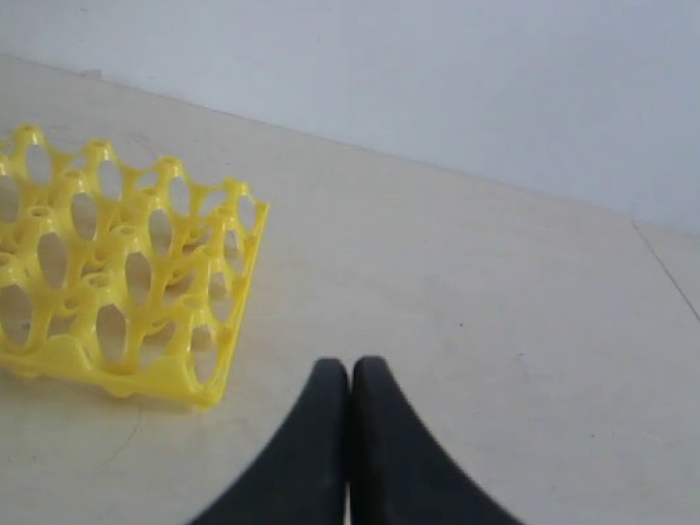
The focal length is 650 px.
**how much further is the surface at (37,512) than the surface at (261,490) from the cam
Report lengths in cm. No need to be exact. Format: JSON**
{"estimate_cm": 20}

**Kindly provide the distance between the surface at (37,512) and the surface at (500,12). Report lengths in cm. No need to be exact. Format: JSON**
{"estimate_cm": 54}

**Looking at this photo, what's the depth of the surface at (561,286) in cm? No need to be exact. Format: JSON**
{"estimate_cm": 55}

